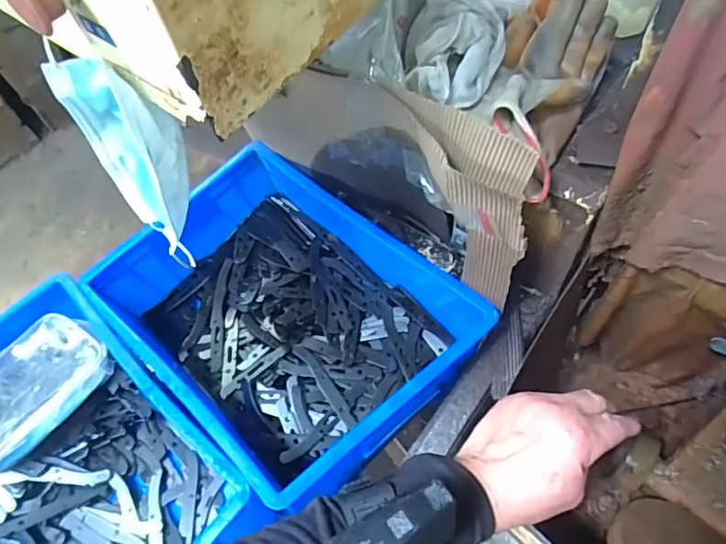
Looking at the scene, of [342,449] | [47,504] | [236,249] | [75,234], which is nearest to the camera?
[342,449]

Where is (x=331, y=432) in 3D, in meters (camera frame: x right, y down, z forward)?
(-0.037, 0.184, 0.599)

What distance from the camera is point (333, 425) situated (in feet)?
1.98

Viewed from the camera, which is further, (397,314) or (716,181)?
(397,314)

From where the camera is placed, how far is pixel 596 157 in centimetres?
47.4

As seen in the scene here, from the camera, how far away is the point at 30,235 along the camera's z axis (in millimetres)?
1691

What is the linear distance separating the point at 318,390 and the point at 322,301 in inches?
4.46

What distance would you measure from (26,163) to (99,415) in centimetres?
155.2

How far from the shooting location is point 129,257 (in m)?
0.68

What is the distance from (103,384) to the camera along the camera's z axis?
2.142ft

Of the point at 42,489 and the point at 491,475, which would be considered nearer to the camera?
the point at 491,475

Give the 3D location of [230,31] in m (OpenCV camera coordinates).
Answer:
(-0.081, -0.147, 0.319)

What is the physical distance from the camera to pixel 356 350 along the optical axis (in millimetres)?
639

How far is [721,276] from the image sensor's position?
0.38 meters

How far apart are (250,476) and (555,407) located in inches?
11.29

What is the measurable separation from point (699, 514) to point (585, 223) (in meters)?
0.30

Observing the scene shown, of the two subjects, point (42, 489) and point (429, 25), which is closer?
point (429, 25)

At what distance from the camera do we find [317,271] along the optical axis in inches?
27.16

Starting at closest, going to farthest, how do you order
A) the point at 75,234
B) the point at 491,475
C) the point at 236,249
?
the point at 491,475
the point at 236,249
the point at 75,234

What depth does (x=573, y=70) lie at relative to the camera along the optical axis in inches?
19.03

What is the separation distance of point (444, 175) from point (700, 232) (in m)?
0.20

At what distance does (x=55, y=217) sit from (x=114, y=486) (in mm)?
1360

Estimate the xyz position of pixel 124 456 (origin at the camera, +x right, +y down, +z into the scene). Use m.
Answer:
(-0.293, 0.227, 0.642)
